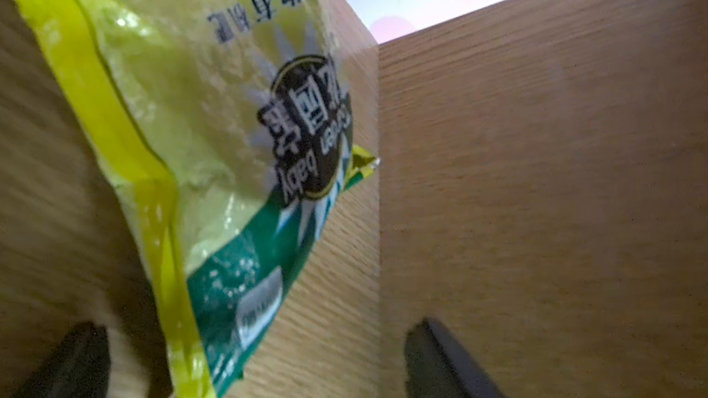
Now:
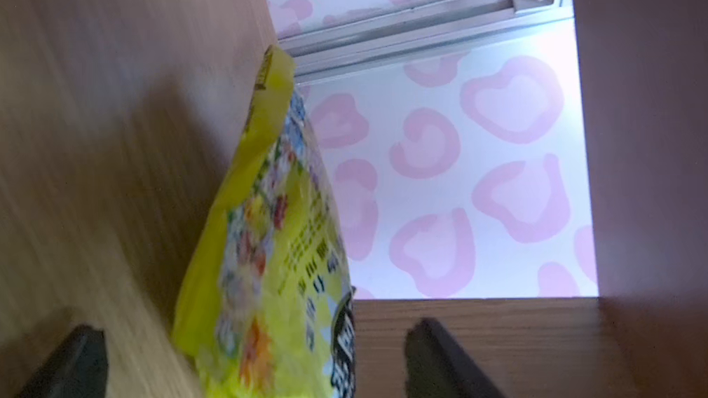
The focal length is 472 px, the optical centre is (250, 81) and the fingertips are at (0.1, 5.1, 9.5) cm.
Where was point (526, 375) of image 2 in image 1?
[588, 64]
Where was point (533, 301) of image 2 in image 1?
out of view
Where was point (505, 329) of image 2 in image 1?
[560, 18]
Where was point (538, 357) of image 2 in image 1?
[604, 37]
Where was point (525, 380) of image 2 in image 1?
[587, 69]
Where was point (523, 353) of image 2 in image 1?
[586, 39]
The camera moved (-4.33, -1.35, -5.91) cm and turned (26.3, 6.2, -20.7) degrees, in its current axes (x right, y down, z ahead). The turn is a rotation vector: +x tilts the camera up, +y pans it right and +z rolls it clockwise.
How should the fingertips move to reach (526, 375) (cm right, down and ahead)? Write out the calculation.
Same point in image 1: (588, 64)
Lens distortion: small, but non-square pixels can throw off triangulation
Estimated depth: about 24.1 cm
Right of the camera: about 14.1 cm
Down from the camera: about 14.0 cm
Offset = (right, down, depth) - fingertips = (14.1, 14.0, 24.1) - (0.1, 5.1, 9.5) = (14.0, 8.9, 14.6) cm
Between the fingers? no
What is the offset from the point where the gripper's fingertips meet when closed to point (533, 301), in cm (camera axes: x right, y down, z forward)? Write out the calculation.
Same point in image 1: out of view, so can't triangulate
Estimated depth: about 27.9 cm
Right of the camera: about 16.8 cm
Down from the camera: about 12.1 cm
Offset = (right, down, depth) - fingertips = (16.8, 12.1, 27.9) - (0.1, 5.1, 9.5) = (16.7, 7.0, 18.4) cm
Between the fingers? no
